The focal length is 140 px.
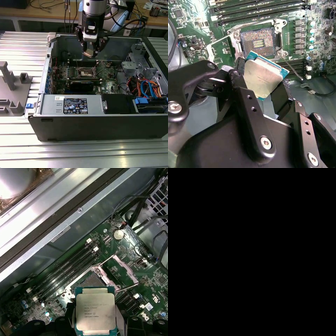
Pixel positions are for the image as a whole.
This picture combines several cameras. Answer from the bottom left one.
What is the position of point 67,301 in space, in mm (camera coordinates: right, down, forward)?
(-33, 97, 270)

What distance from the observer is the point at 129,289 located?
0.267 m

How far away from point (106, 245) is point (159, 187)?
136 mm

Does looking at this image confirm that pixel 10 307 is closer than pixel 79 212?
No

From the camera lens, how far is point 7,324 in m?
0.250

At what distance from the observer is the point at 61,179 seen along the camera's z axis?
30.9cm

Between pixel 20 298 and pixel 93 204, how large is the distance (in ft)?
0.794

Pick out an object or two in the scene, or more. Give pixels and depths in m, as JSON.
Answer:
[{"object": "cpu cover", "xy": [126, 269], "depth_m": 0.269}]

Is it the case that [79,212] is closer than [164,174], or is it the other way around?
[79,212]

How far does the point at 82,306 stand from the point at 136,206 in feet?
0.790

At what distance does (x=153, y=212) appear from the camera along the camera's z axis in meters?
0.288

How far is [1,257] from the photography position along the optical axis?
13.4cm

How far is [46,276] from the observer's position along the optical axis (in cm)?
27.7

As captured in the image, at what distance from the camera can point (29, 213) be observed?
0.308m

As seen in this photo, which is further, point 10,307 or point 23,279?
point 10,307

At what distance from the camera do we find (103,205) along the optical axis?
17.0 cm

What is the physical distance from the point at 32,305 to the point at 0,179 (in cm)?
25.1

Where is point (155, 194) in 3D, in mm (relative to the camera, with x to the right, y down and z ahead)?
(132, -105, 250)
